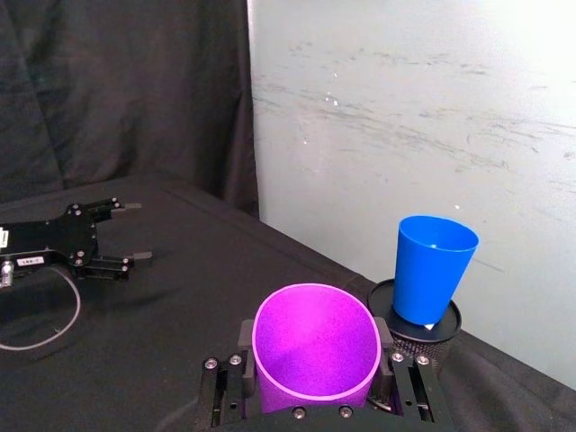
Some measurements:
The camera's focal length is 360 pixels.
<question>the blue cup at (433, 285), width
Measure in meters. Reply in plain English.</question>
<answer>The width of the blue cup at (433, 285) is 0.052 meters.</answer>
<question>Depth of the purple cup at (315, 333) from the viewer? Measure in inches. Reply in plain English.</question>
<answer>Measured from the camera, the purple cup at (315, 333) is 6.7 inches away.</answer>
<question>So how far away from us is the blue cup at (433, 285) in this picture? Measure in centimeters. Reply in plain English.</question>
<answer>The depth of the blue cup at (433, 285) is 28.1 centimeters.</answer>
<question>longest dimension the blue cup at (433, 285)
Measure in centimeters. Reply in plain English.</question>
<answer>The estimated length of the blue cup at (433, 285) is 9.5 centimeters.</answer>
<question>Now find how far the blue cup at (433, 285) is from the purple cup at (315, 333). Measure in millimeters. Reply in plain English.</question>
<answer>The real-world distance between the purple cup at (315, 333) and the blue cup at (433, 285) is approximately 152 millimeters.</answer>
